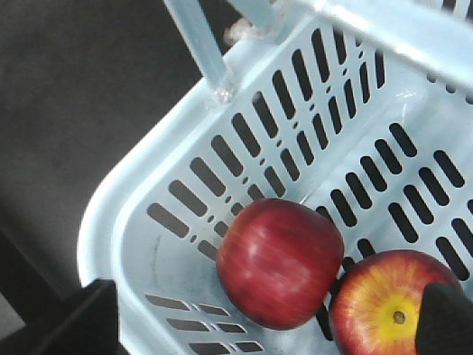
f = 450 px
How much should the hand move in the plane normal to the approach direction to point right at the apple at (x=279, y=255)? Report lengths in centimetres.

right: 0.3 and down: 5.5

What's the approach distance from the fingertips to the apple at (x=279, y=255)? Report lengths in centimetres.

13.7

